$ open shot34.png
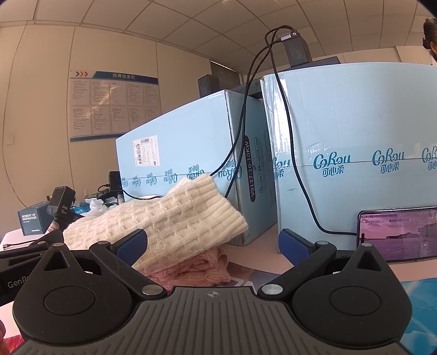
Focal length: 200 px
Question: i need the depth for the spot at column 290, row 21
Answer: 2052 millimetres

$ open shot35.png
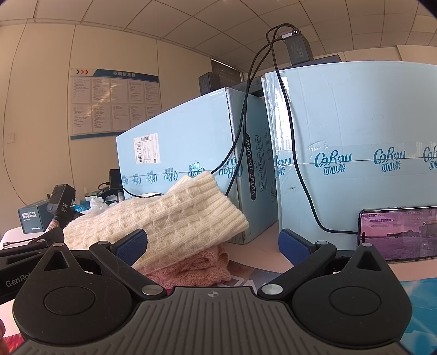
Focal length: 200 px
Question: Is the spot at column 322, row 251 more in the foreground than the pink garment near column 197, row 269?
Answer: Yes

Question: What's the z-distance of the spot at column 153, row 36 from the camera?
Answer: 2279 millimetres

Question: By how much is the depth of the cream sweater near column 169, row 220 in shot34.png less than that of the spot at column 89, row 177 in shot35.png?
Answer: 1577 millimetres

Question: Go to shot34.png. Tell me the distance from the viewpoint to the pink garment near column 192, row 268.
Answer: 247 millimetres

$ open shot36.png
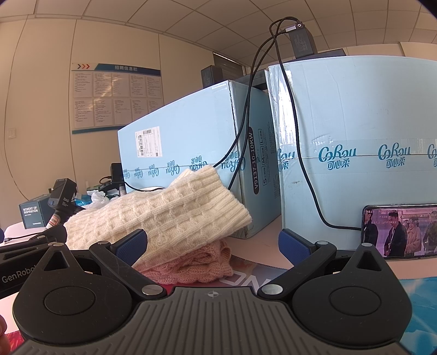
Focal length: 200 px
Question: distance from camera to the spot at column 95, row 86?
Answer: 1775 millimetres

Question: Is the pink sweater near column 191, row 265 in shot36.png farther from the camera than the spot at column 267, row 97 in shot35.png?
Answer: No

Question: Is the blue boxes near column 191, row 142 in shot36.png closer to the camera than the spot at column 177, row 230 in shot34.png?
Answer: No

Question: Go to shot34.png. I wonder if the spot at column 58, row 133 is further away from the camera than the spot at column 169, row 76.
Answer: No

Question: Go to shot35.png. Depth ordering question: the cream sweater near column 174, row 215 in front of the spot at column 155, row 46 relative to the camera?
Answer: Yes

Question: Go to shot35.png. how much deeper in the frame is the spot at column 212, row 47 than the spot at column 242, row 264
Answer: 2612 millimetres

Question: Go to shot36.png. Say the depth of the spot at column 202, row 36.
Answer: 2601 millimetres

